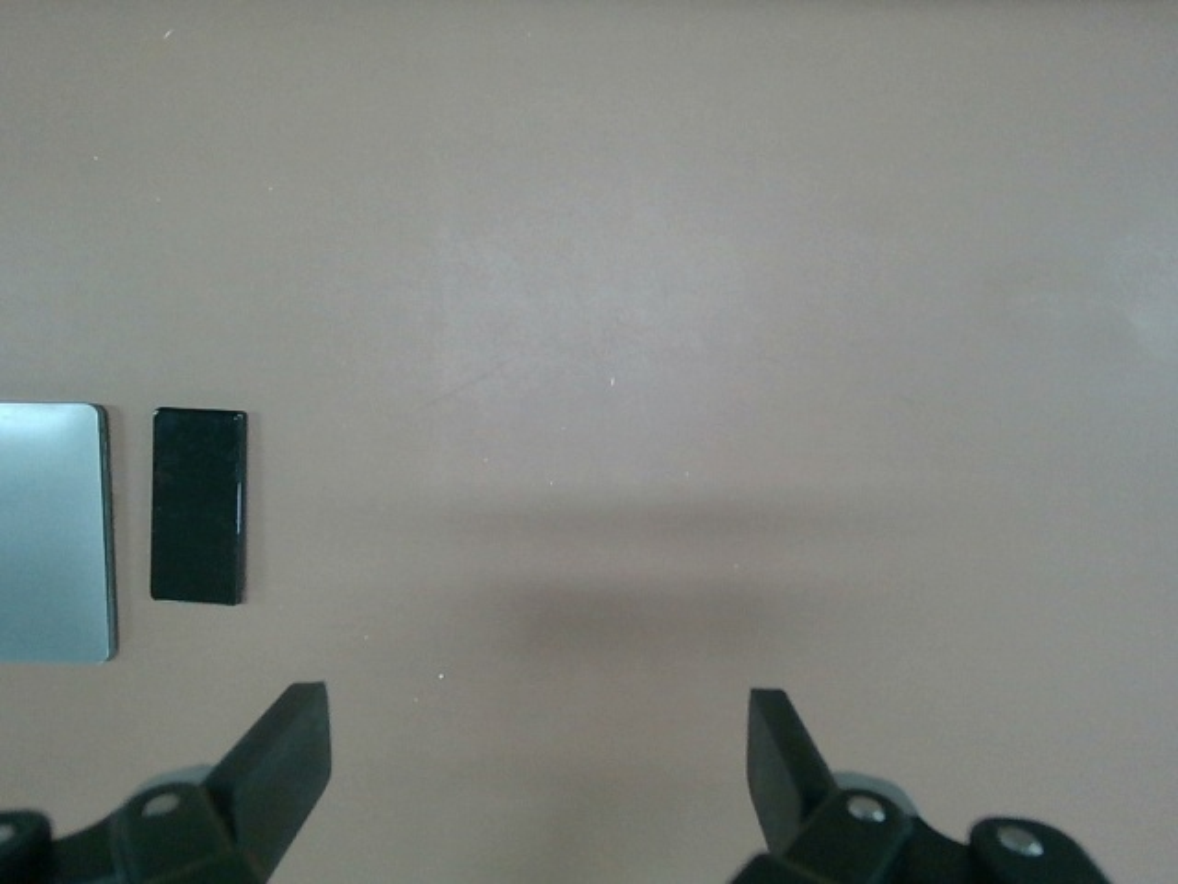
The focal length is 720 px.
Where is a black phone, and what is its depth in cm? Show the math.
Position in the image: (197, 477)
Edge pixels: (196, 601), (200, 409)
Size in the image = sqrt((200 - 196)^2 + (601 - 409)^2) = 192 px
Physical size ≈ 15.6 cm
Depth = focal length * physical size / size in the image = 720 * 15.6 / 192 = 58.5 cm
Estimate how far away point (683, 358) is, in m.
0.562
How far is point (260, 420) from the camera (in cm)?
57.0
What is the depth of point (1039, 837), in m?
0.095
